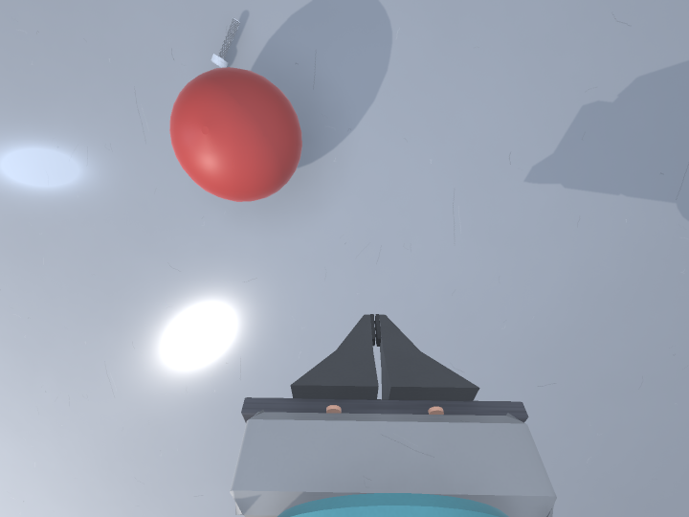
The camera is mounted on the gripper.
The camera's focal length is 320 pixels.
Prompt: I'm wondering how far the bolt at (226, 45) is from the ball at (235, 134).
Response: about 0.093 meters

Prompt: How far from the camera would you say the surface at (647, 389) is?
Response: about 0.223 meters

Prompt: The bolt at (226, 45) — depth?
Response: about 0.204 meters

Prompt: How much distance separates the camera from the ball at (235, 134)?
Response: about 0.154 meters

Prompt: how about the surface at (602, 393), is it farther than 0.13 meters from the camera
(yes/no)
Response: yes

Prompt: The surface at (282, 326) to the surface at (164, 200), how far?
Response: about 0.131 meters

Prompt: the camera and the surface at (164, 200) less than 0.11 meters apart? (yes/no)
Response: no

